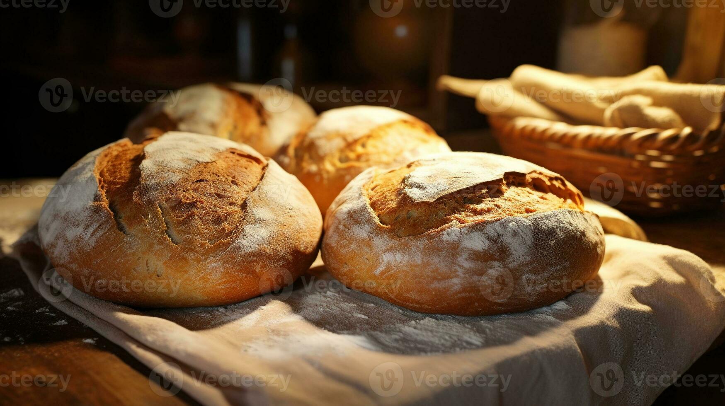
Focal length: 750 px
Q1. So how far away from us is the round loaf of bread at [180, 223] in this picture?
A) 0.51 m B) 0.07 m C) 0.14 m D) 0.26 m
A1. A

Q2. Need to know how long the round loaf of bread at [180, 223] is before moving on.
A) 0.04 m B) 0.02 m C) 0.09 m D) 0.20 m
A2. D

